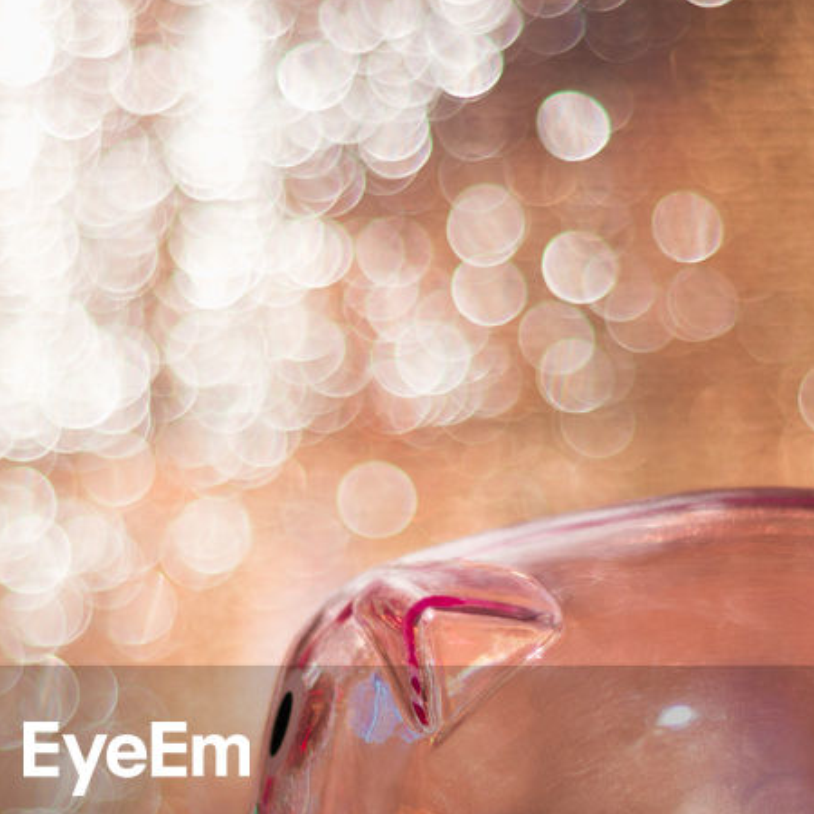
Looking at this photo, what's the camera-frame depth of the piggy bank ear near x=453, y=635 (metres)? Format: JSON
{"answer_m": 0.324}

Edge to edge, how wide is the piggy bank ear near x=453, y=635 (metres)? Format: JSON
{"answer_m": 0.023}

